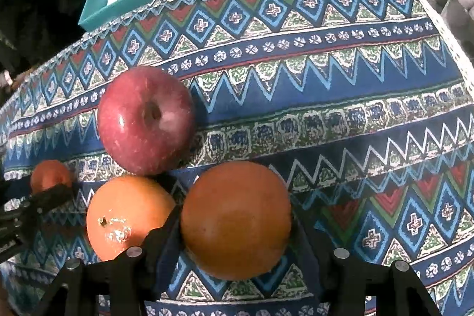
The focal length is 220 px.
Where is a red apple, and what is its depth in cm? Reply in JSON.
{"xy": [145, 117], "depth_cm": 11.3}
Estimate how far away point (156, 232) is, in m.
0.089
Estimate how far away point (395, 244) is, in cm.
11.2
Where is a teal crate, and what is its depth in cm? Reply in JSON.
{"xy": [96, 13], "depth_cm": 26.1}
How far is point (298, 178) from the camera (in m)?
0.142
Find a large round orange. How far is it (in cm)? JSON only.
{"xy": [237, 208], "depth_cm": 8.6}
